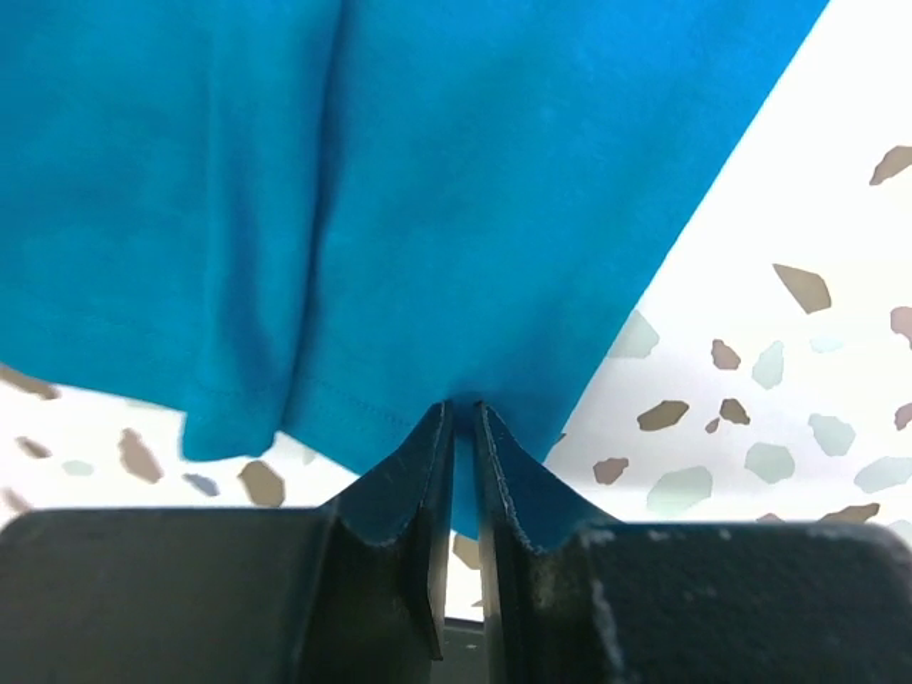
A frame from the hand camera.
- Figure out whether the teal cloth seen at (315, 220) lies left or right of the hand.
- left
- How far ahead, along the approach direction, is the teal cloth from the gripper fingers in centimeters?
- approximately 2.7 cm
